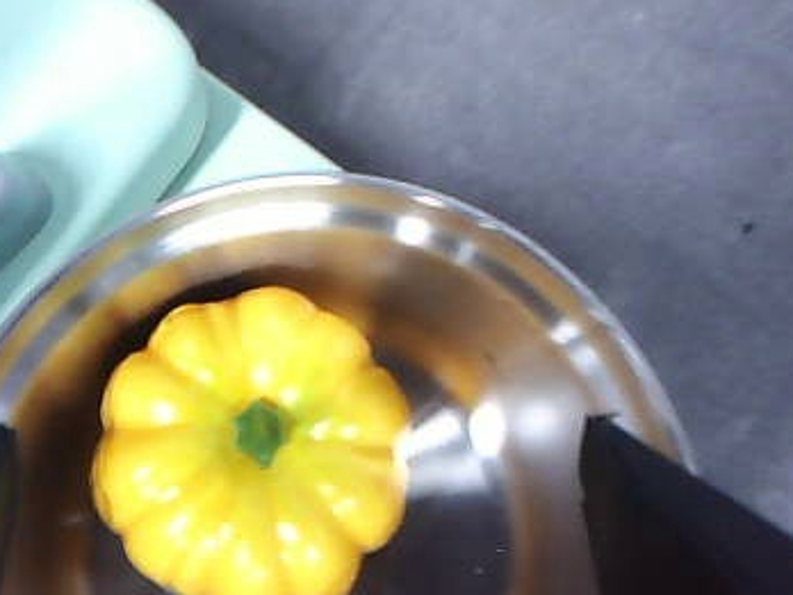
Question: How far does the hand have to reach forward to get level with the pumpkin, in inches? Return JSON.
Answer: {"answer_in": 3.8}

Question: Should you shift left or right to be lined up with the pumpkin? Return JSON.
Answer: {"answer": "left"}

